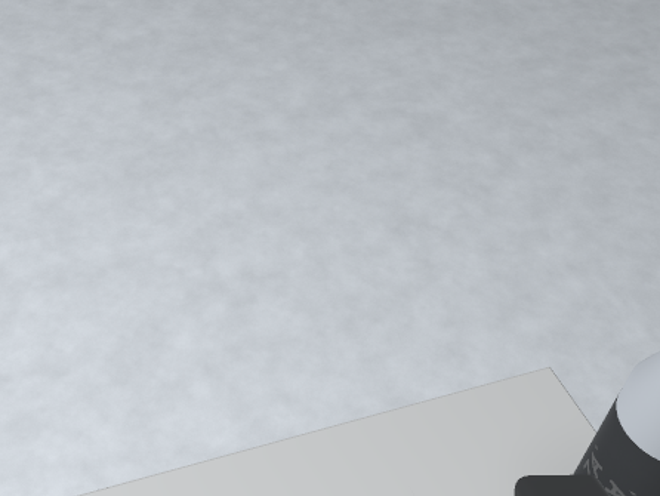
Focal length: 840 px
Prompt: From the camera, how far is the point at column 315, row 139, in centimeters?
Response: Somewhere near 182.1 centimeters.

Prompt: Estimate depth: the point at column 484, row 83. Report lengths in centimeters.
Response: Depth: 203.0 centimeters.

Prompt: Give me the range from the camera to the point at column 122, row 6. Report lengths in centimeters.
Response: The point at column 122, row 6 sits about 217.2 centimeters away.

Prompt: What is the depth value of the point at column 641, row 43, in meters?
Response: 2.217 meters, roughly.

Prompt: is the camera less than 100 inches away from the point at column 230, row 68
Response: Yes

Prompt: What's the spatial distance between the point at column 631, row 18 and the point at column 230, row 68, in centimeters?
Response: Close to 108.9 centimeters.

